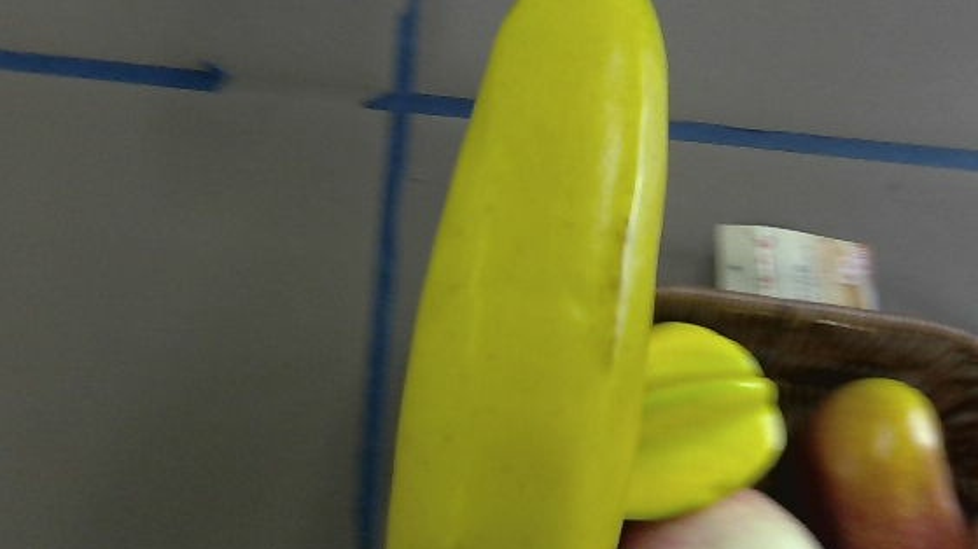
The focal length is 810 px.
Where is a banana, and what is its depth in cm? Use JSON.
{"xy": [529, 348], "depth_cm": 12.4}
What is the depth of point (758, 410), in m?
0.32
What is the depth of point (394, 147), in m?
0.40
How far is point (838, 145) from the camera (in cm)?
40.1
